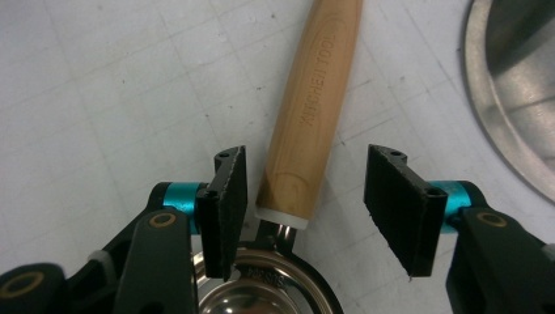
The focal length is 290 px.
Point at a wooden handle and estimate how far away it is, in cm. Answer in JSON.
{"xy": [318, 75], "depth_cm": 10.7}
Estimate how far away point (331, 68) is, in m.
0.11
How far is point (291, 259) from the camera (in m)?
0.10
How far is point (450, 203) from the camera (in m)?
0.07
